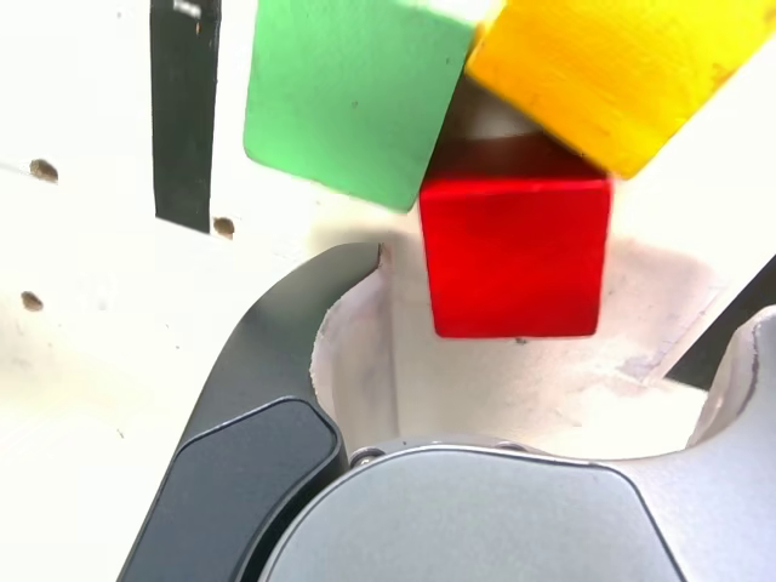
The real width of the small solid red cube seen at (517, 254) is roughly 41 mm.
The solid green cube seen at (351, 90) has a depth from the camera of 93 mm.
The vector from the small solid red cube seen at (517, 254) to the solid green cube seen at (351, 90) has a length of 50 mm.
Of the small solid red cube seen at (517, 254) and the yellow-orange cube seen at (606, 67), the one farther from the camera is the small solid red cube.
